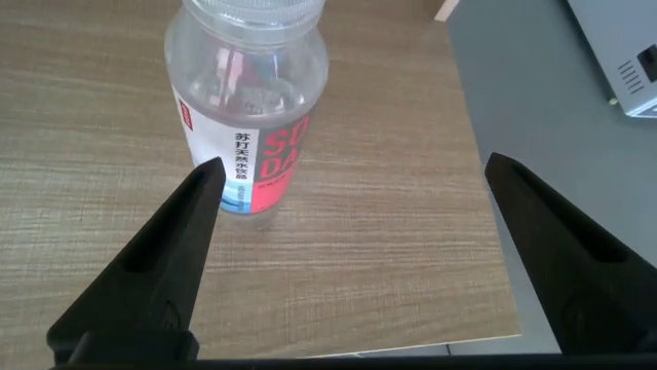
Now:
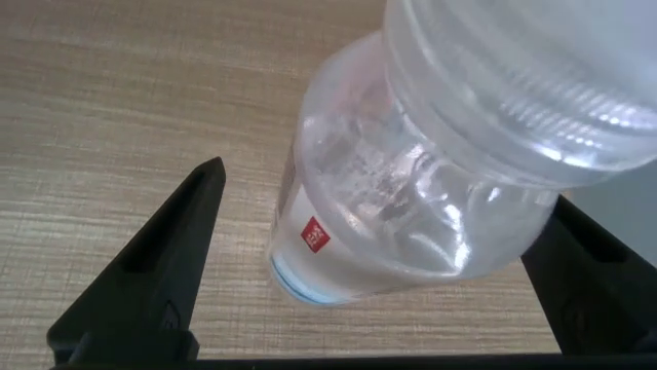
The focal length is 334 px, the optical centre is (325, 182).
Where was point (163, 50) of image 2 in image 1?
[113, 29]
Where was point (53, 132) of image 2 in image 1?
[20, 99]
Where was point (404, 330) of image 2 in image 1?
[324, 245]
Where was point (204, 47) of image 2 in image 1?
[150, 26]
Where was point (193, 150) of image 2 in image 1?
[143, 111]
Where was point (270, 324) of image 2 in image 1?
[212, 242]
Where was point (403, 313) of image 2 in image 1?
[323, 233]
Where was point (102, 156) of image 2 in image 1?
[64, 118]
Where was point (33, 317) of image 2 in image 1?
[16, 241]
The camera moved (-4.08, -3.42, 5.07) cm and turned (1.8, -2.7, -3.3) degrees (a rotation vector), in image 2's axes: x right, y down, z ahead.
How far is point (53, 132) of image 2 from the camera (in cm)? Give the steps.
In image 1: (20, 99)
Lens distortion: small
With the camera's turn undone = (20, 99) rotated by (-1.8, 2.7, 3.3) degrees = (55, 97)
Parallax in y = 97 − 132 = -35 px
Pixels from centre = 97 − 182 = -85 px
Depth = (focal length × move down − pixels from centre × move ahead) ÷ parallax = (334 × (-3.42) − (-85) × 5.07) ÷ (-35) = (-1142.28 − (-430.95)) ÷ (-35) = -711.33 ÷ (-35) = 20.3 cm
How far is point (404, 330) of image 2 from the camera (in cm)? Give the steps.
In image 1: (324, 245)
Lens distortion: small
With the camera's turn undone = (324, 245) rotated by (-1.8, 2.7, 3.3) degrees = (336, 256)
Parallax in y = 256 − 330 = -74 px
Pixels from centre = 256 − 182 = 74 px
Depth = (focal length × move down − pixels from centre × move ahead) ÷ parallax = (334 × (-3.42) − 74 × 5.07) ÷ (-74) = (-1142.28 − 375.18) ÷ (-74) = -1517.46 ÷ (-74) = 20.5 cm
